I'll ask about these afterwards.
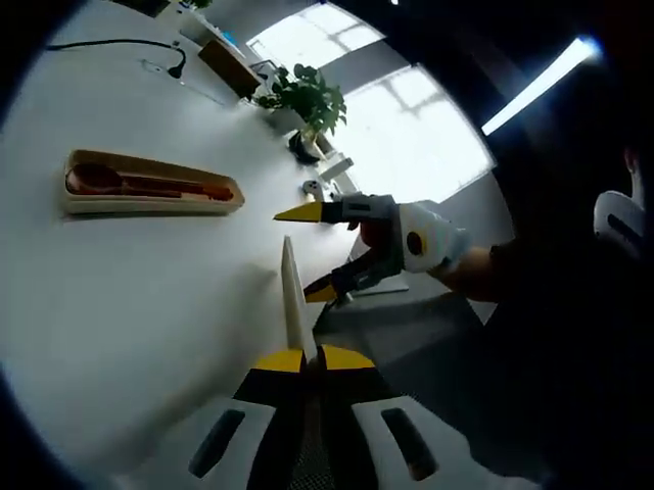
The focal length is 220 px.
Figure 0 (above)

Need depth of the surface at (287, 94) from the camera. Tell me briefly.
Depth: 745 mm.
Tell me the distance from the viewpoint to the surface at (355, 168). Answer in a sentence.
It's 2562 mm away.
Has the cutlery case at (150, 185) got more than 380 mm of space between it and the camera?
no
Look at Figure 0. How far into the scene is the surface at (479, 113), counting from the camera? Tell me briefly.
Depth: 1963 mm.
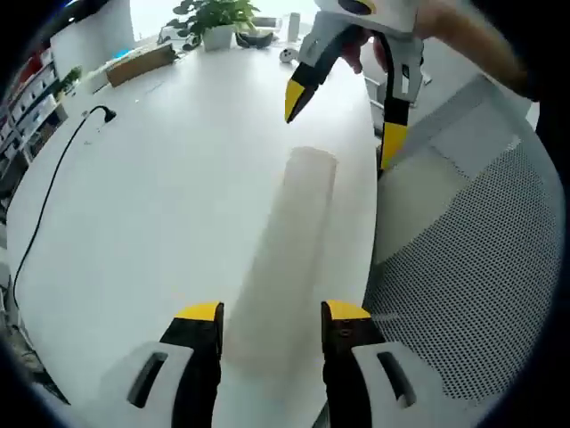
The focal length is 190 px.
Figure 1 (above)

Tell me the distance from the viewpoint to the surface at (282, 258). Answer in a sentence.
The depth is 183 mm.
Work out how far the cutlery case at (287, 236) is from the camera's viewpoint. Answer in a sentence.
The depth is 194 mm.
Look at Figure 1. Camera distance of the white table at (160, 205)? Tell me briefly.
Around 193 mm.
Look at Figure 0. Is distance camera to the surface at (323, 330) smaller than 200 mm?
no
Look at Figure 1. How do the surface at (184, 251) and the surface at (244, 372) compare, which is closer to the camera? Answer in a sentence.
The closer one is the surface at (244, 372).
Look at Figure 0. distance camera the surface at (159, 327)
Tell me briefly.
Around 123 mm.
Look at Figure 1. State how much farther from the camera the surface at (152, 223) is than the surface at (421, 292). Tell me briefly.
About 51 mm further away.
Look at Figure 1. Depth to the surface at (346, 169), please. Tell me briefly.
251 mm from the camera.
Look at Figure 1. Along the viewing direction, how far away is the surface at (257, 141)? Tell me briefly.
258 mm.
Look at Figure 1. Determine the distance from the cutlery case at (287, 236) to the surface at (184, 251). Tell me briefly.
Estimated: 108 mm.
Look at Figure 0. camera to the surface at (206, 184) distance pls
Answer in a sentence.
The depth is 246 mm.
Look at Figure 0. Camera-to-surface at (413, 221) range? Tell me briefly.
199 mm from the camera.
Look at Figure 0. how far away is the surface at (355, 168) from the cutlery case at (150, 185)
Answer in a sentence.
I get 2645 mm.
